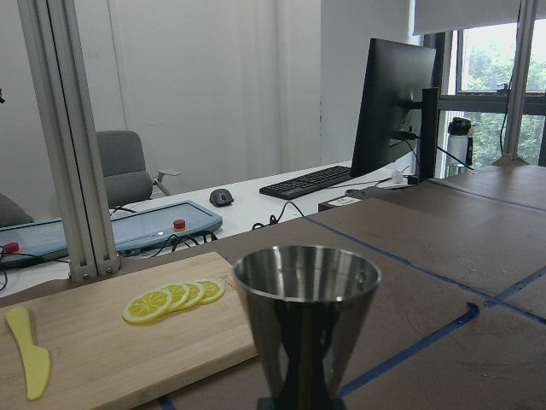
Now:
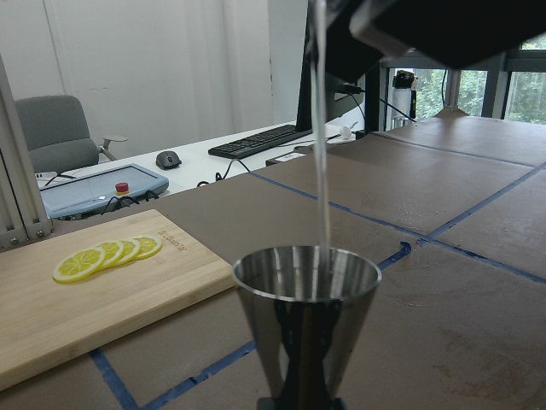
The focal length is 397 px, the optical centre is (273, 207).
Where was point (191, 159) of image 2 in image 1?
[243, 197]
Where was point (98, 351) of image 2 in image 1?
[166, 398]
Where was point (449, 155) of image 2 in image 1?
[511, 207]
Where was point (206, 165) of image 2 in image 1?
[259, 204]
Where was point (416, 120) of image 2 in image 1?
[473, 167]
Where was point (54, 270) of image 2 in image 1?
[124, 309]
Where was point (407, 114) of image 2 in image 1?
[463, 161]
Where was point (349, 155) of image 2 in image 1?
[405, 203]
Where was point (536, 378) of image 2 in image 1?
out of view
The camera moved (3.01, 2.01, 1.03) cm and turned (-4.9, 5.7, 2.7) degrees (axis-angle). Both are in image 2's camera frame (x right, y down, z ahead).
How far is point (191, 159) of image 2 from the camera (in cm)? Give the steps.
In image 1: (243, 197)
Lens distortion: small
With the camera's turn undone = (243, 197) rotated by (4.9, -5.7, -2.7) degrees = (201, 165)
Parallax in x = 201 − 191 = 10 px
Pixels from centre = 201 − 273 = -72 px
Depth = (focal length × move right − pixels from centre × move ahead) ÷ parallax = (397 × 3.01 − (-72) × 1.03) ÷ 10 = (1194.97 − (-74.16)) ÷ 10 = 1269.13 ÷ 10 = 126.9 cm
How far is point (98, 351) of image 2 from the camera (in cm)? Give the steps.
In image 1: (166, 398)
Lens distortion: small
With the camera's turn undone = (166, 398) rotated by (4.9, -5.7, -2.7) degrees = (136, 368)
Parallax in x = 136 − 98 = 38 px
Pixels from centre = 136 − 273 = -137 px
Depth = (focal length × move right − pixels from centre × move ahead) ÷ parallax = (397 × 3.01 − (-137) × 1.03) ÷ 38 = (1194.97 − (-141.11)) ÷ 38 = 1336.08 ÷ 38 = 35.2 cm
